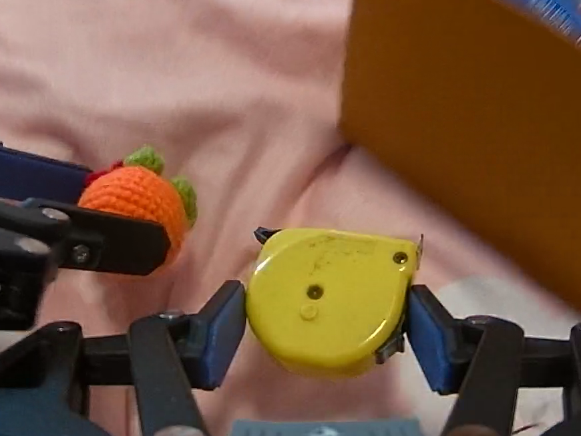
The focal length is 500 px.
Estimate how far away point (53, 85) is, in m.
0.20
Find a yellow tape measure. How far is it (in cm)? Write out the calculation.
Position in the image: (328, 300)
Endpoints: (247, 290), (404, 314)
Size in the image = √((404 − 247)² + (314 − 290)²) = 159 px
Physical size ≈ 4.3 cm
Distance = focal length × physical size ÷ size in the image = 500 × 4.3 ÷ 159 = 13.5 cm
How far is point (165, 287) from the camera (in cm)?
20.7
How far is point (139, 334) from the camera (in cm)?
8.8
